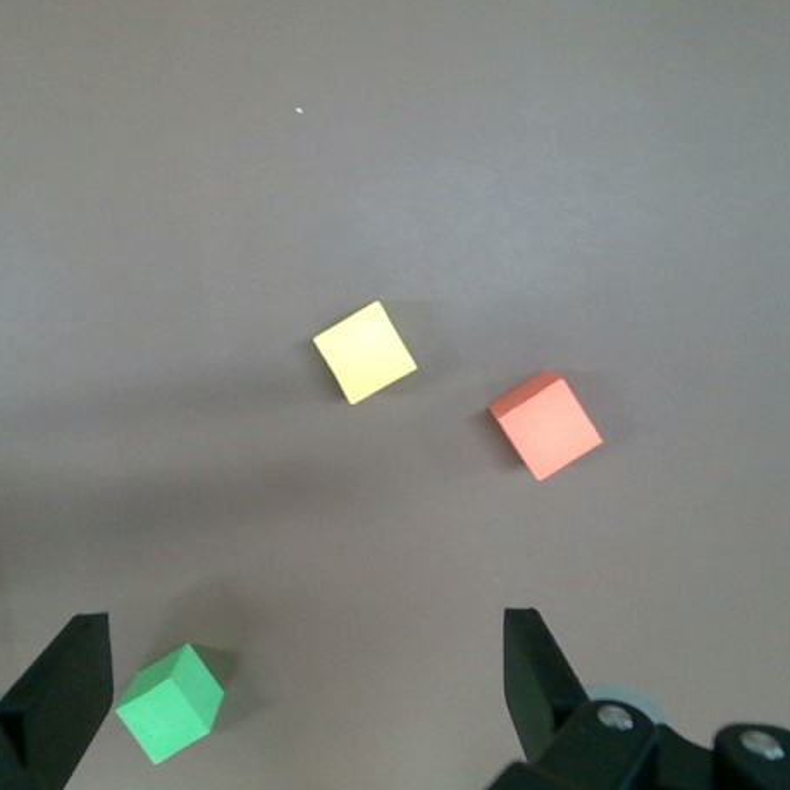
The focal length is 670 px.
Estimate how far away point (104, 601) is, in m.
0.63
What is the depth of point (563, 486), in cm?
59.8
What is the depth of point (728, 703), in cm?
61.6
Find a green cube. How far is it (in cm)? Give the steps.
Position in the image: (171, 704)
Edge pixels: (146, 670), (198, 739)
Apparent size = √((198 - 146)² + (739 - 670)²) = 86 px
True size ≈ 7.7 cm
Distance = focal length × true size / apparent size = 670 × 7.7 / 86 = 60.0 cm
